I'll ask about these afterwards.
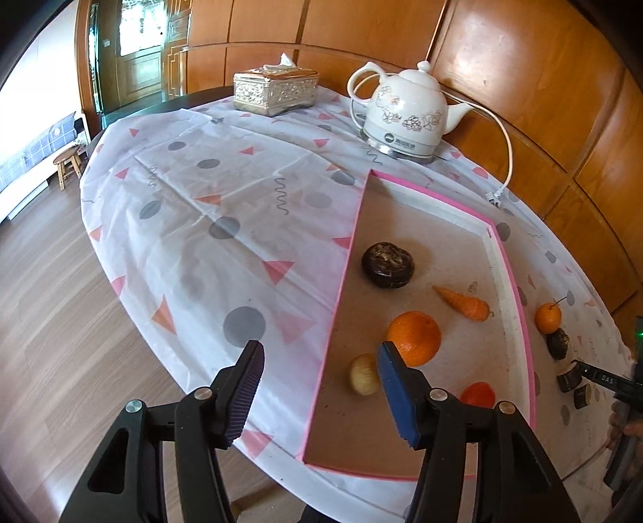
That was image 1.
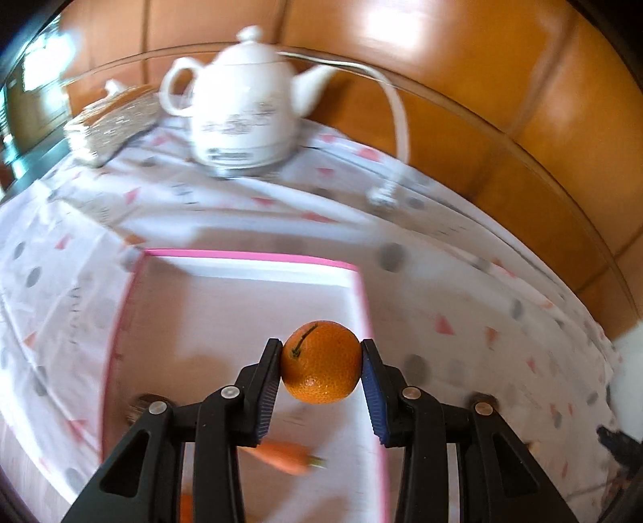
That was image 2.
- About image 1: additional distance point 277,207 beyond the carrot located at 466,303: 5.1 cm
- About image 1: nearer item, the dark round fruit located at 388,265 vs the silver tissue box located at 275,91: The dark round fruit
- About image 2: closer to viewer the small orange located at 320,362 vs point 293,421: The small orange located at 320,362
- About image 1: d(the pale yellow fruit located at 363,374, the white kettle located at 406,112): 39.7 cm
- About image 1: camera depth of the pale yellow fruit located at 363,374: 13.7 cm
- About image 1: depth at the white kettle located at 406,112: 32.2 cm
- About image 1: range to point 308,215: 24.9 cm
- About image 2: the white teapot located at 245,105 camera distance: 21.2 cm
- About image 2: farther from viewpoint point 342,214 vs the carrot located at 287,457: Point 342,214
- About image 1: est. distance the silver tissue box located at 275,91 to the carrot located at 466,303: 49.6 cm
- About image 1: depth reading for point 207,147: 31.5 cm
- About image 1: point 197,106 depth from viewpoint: 45.0 cm
